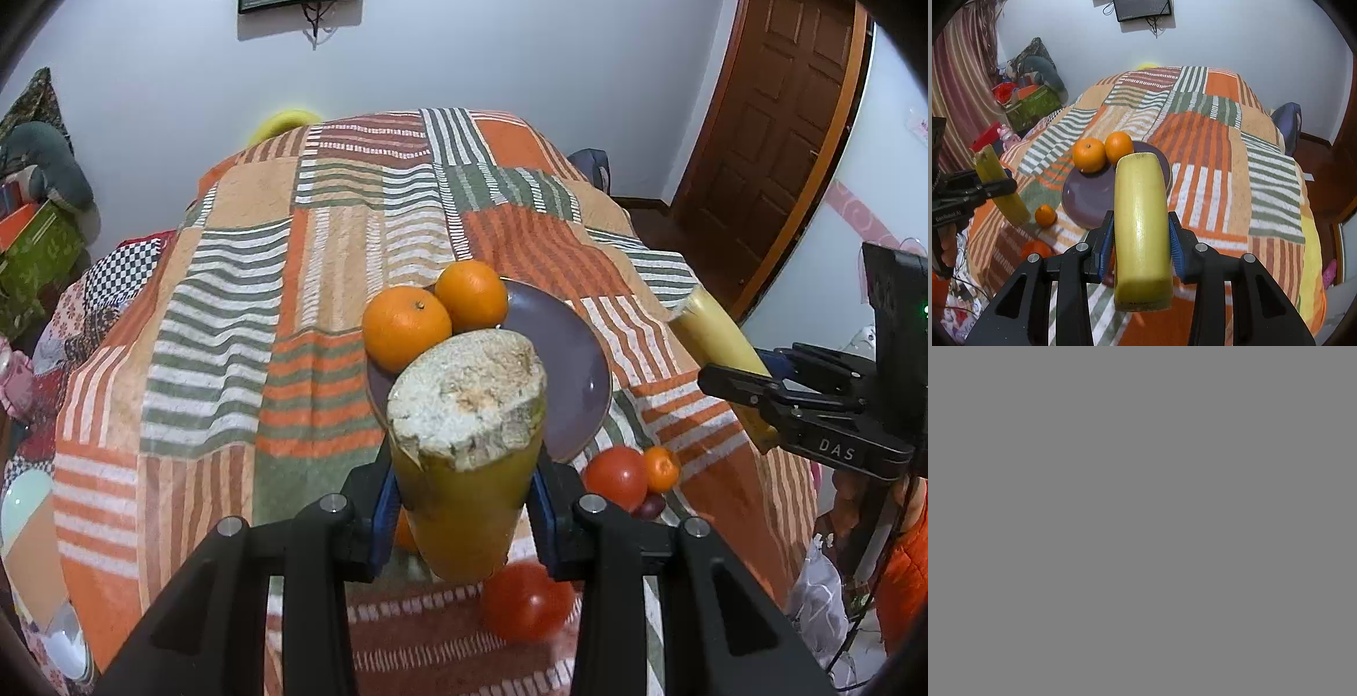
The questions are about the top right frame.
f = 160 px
### For this image, determine the depth of the green box seen at <1034, 108>. (Unit: centimetres) Round it. Write numbers in words.
One hundred seventeen centimetres.

### In this picture, how far from the camera is the spot at <1277, 153>? (Unit: centimetres) Round it. Write numbers in words.
Twenty-five centimetres.

### Looking at this photo, is the spot at <1008, 175> or the spot at <1147, 207> farther from where the picture was taken?
The spot at <1008, 175>.

### Depth estimate for the spot at <1197, 47>, please. (Unit: centimetres) Round it. Write numbers in words.
Eighty-six centimetres.

